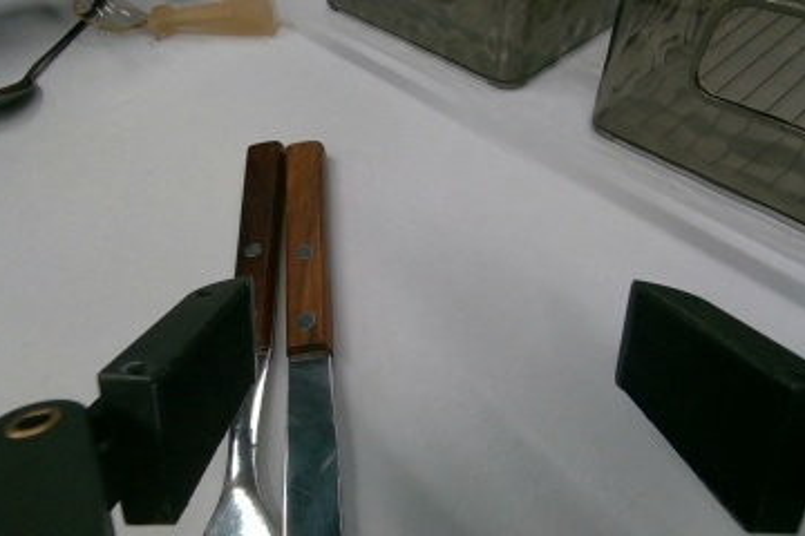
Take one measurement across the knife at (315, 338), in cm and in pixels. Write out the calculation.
Real size ≈ 1.3 cm
Edges: (287, 338), (332, 338)
Size in the image = 332 − 287 = 45 px
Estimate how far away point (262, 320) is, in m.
0.150
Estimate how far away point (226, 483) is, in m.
0.125
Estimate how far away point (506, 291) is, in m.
0.156
